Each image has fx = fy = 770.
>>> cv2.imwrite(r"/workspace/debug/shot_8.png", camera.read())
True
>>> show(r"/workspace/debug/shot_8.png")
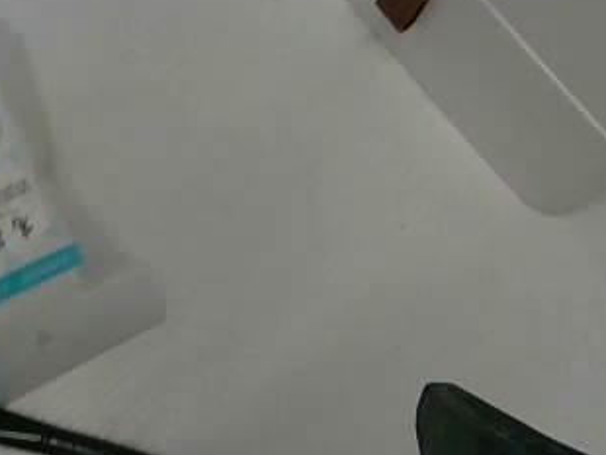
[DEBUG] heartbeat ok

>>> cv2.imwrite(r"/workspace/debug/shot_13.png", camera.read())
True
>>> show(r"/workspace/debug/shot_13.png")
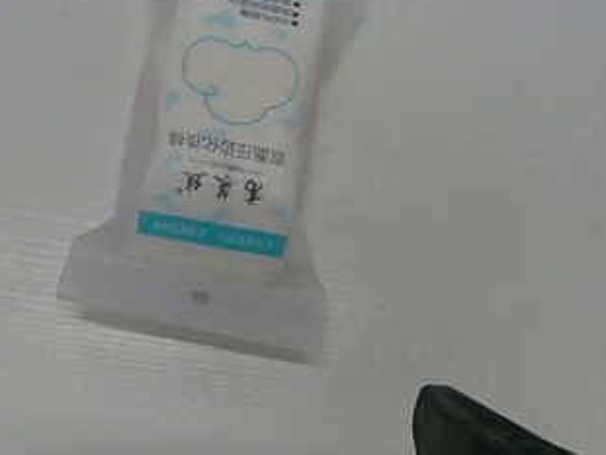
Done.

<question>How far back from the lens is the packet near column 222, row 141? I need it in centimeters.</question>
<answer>31.1 cm</answer>
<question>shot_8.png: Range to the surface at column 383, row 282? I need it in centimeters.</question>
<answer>38.6 cm</answer>
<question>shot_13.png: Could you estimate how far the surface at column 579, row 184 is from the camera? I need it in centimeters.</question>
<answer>37.8 cm</answer>
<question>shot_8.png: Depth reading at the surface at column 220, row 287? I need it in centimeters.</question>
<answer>36.5 cm</answer>
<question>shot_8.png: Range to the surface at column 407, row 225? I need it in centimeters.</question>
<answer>40.0 cm</answer>
